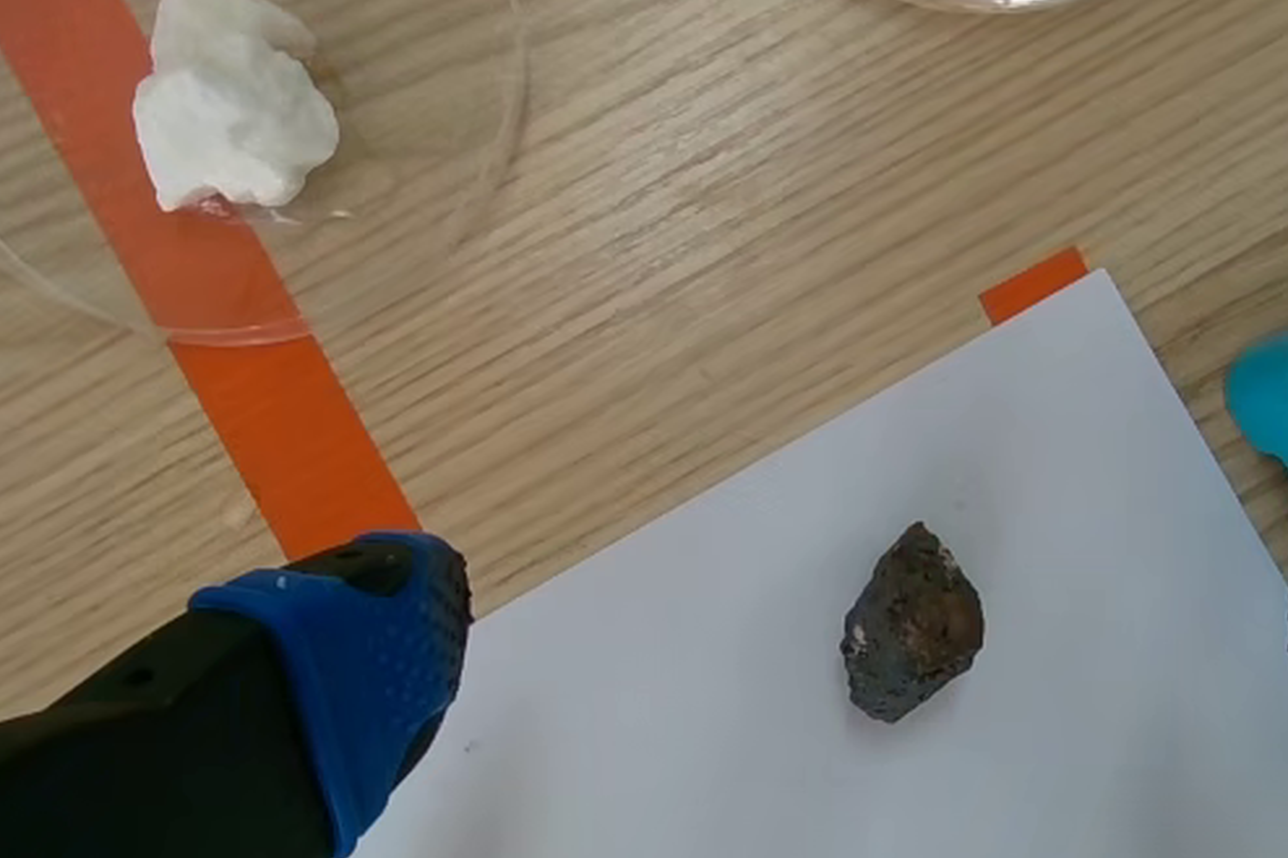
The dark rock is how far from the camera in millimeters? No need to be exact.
145
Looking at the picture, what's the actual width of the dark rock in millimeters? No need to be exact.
25
